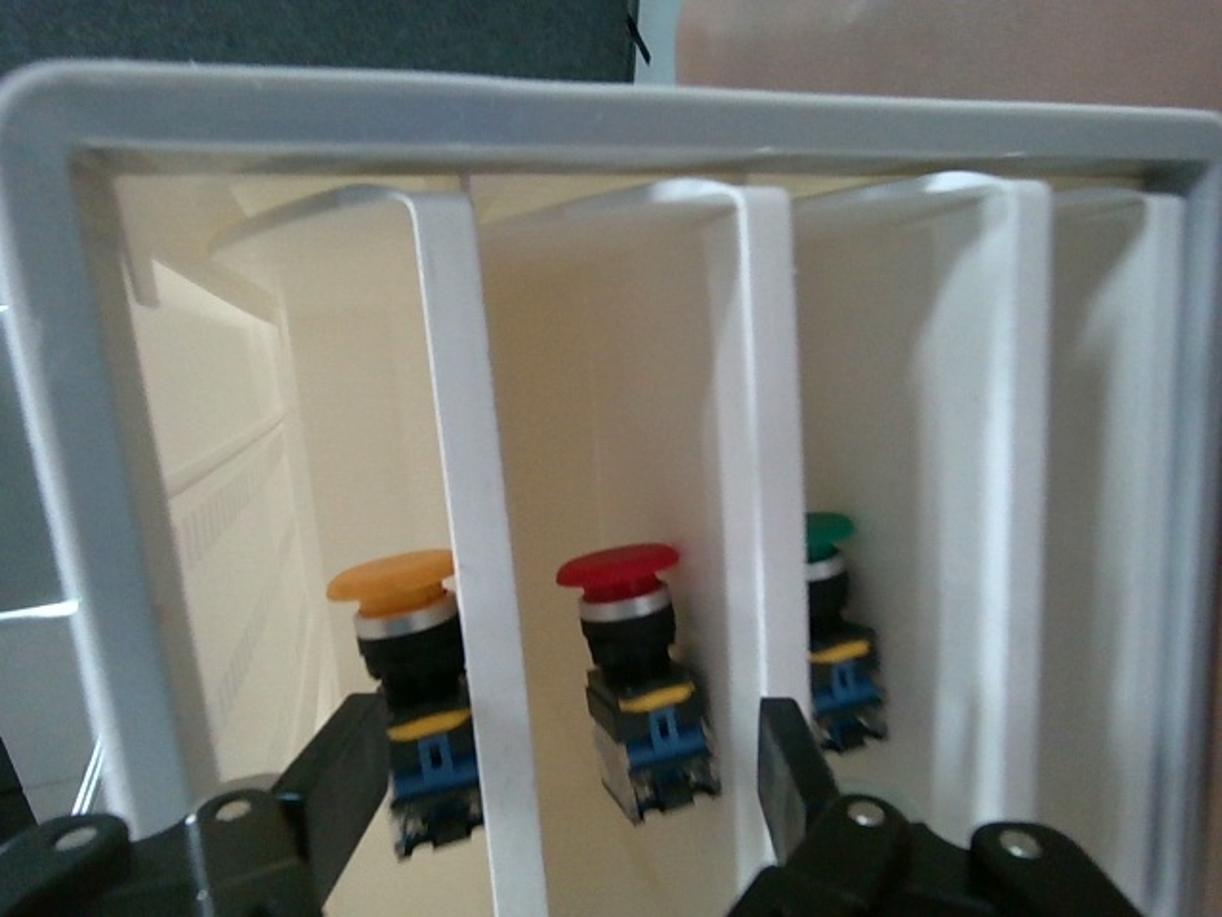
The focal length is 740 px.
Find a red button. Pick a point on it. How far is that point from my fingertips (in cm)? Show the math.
Where the fingertips would meet: at (570, 746), depth ≈ 16.4 cm
Red button: at (615, 568), depth ≈ 22.2 cm
Ahead = object depth - fingertip depth = 22.2 - 16.4 = 5.8 cm
Right of the fingertips ≈ 1.0 cm
Down from the fingertips ≈ -3.2 cm
Total distance = sqrt(ahead^2 + right^2 + down^2) = sqrt(5.8^2 + 1.0^2 + (-3.2)^2) = 6.7 cm
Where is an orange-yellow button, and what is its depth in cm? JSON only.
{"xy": [392, 583], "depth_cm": 19.4}
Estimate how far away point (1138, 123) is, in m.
0.189
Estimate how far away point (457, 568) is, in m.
0.145
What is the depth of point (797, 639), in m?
0.171
